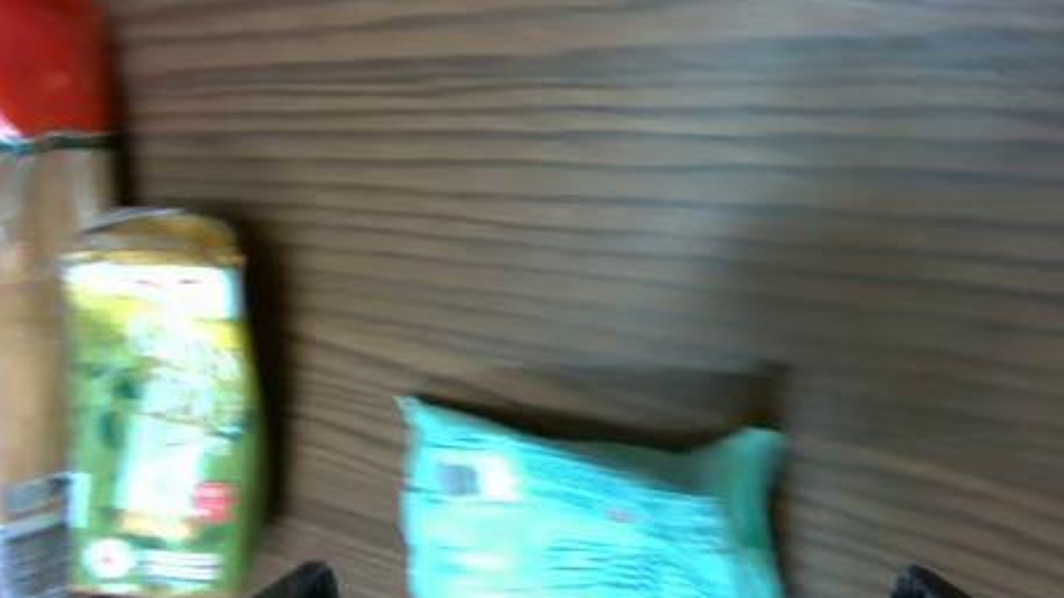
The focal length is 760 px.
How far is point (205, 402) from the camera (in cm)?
25.2
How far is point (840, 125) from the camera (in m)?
0.206
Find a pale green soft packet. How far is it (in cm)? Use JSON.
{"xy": [587, 542], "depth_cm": 23.6}
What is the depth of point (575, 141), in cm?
22.8
